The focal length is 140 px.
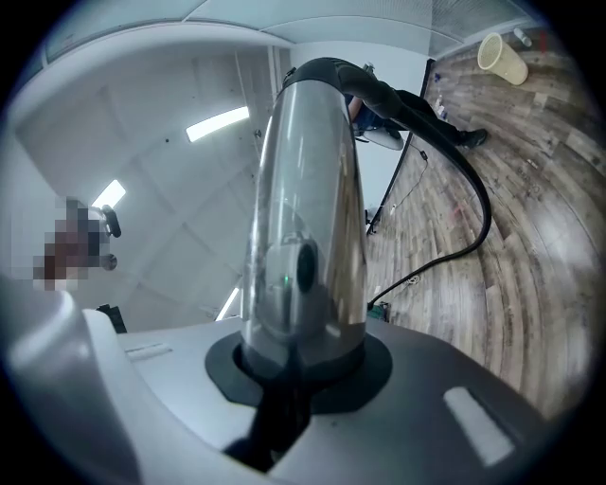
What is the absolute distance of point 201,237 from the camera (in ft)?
8.796

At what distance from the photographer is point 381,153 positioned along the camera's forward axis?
267.1 centimetres

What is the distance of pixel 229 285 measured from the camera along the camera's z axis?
377.6 centimetres

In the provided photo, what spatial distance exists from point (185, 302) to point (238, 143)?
3.790 metres

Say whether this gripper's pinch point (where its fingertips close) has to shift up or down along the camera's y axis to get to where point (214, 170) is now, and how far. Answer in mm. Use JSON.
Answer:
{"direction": "up", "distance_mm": 1452}

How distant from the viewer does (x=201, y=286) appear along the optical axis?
9.430 feet

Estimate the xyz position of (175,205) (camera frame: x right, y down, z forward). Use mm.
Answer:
(-2254, -585, 2003)

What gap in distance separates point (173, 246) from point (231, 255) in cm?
160.0

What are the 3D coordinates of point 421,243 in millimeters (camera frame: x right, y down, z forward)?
(1257, 61, 1271)

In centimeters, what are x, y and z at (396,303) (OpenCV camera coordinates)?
(109.0, 76.9, 142.9)

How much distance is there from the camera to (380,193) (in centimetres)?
340.5

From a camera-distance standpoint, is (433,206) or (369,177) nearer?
(433,206)

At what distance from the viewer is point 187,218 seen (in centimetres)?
227.9

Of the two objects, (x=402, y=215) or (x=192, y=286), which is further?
(x=192, y=286)

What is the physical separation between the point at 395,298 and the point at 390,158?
2.850 meters

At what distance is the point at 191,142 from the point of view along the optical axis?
1.394 metres

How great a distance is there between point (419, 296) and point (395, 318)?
466 mm

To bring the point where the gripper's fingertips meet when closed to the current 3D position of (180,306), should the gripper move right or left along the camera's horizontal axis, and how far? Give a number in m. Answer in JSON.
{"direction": "left", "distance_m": 2.673}

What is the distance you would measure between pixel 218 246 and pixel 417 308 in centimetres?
378.9

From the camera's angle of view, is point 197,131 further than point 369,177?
No

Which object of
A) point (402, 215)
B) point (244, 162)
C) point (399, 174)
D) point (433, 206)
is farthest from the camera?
point (244, 162)

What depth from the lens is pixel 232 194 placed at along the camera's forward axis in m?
3.157

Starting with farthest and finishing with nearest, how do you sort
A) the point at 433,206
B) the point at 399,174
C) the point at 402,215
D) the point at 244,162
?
the point at 244,162, the point at 399,174, the point at 402,215, the point at 433,206

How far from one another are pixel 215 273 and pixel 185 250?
1.072 meters

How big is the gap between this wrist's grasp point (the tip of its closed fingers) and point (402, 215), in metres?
2.459

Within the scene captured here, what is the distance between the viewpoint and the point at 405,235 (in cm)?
173.3

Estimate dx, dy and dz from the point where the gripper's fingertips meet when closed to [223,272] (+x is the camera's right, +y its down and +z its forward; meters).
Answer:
(-2.126, 0.863, 3.402)
